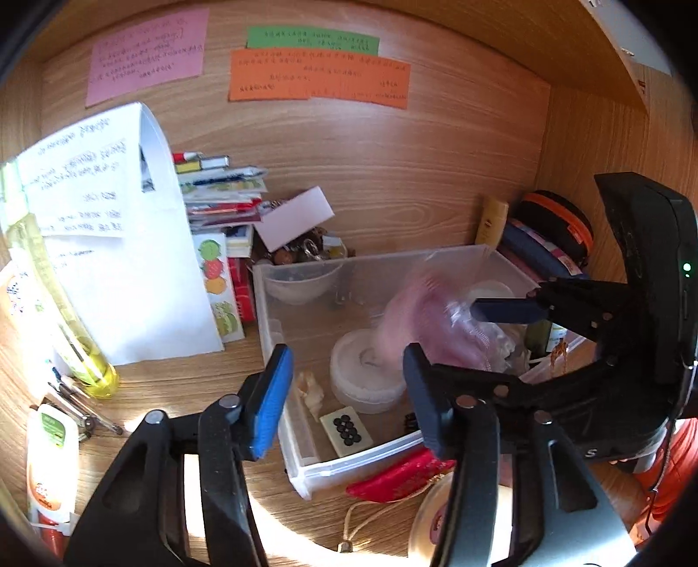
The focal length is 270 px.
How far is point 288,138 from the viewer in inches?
10.17

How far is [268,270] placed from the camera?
209mm

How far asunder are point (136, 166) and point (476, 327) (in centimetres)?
23.0

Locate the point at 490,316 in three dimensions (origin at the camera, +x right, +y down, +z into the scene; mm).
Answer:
(103, 25, 173)

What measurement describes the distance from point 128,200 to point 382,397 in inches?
7.62

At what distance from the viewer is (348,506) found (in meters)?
0.13

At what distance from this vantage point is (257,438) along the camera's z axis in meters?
0.06

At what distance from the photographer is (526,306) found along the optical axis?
152 mm

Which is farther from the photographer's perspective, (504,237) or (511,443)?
(504,237)

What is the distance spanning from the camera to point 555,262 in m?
0.30

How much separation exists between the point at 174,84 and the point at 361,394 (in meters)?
0.34

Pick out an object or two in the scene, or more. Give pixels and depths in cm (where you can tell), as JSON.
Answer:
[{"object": "red pouch", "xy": [402, 478], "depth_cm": 11.3}, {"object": "pink rope", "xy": [415, 319]}, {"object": "yellow bottle", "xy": [66, 323]}, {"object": "shell", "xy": [311, 388], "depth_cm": 18.8}, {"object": "mahjong tile", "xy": [346, 430], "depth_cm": 15.7}, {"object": "clear plastic bin", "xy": [445, 255]}]

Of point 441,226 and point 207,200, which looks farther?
point 441,226

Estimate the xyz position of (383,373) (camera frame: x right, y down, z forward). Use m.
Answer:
(0.025, 0.066, 0.183)

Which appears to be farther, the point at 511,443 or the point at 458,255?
the point at 458,255

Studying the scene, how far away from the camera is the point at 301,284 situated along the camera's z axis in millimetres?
238

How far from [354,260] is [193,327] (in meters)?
0.15

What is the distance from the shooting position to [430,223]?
392 millimetres
